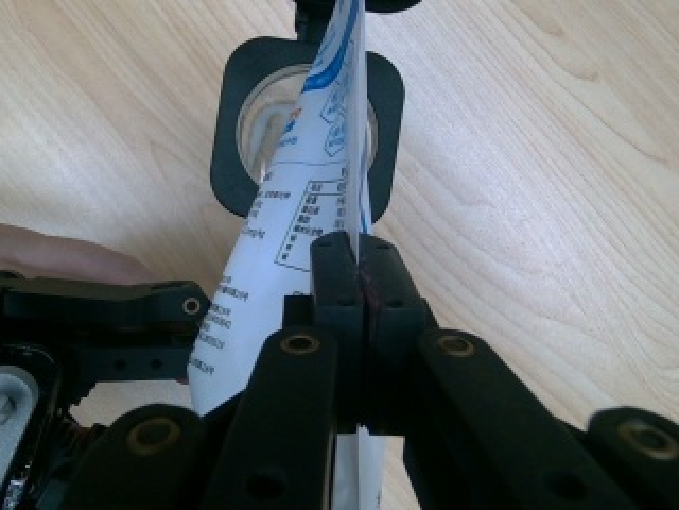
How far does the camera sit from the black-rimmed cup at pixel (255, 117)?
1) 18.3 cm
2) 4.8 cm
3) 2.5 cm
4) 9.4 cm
1) 18.3 cm
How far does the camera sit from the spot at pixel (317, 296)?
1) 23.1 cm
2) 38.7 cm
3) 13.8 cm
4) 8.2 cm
4) 8.2 cm
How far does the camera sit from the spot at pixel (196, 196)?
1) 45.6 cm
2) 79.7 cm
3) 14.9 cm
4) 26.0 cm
4) 26.0 cm
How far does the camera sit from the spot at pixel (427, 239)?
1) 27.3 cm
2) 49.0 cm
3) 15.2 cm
1) 27.3 cm
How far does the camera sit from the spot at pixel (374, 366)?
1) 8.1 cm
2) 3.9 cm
1) 8.1 cm
